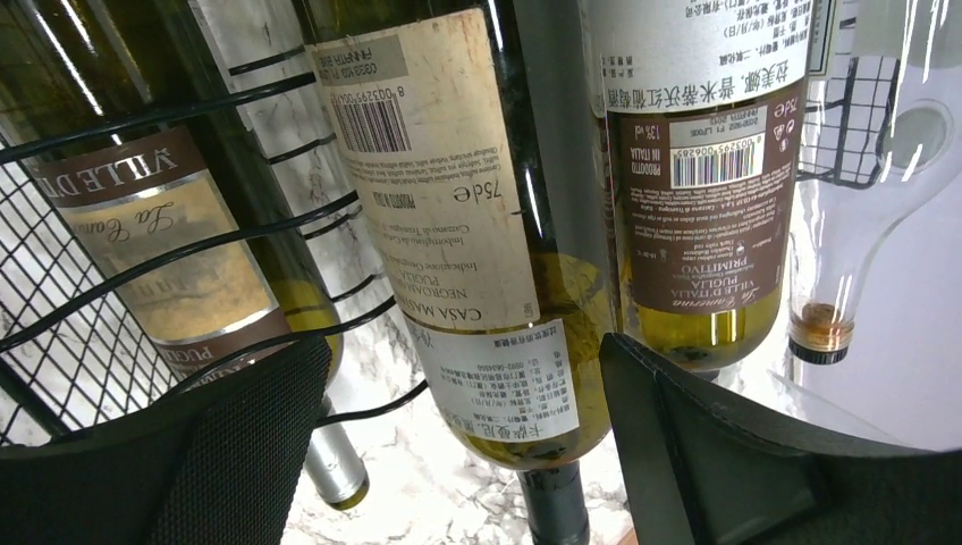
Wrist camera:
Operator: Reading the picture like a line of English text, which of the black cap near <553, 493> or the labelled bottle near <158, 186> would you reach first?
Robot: the labelled bottle
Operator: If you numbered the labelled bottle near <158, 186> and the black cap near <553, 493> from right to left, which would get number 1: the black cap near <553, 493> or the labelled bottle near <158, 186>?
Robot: the black cap
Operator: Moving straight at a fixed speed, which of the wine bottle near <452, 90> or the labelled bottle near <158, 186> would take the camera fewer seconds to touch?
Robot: the wine bottle
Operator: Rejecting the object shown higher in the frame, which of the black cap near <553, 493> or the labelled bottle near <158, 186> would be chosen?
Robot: the black cap
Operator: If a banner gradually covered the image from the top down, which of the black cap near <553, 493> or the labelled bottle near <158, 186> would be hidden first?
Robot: the labelled bottle
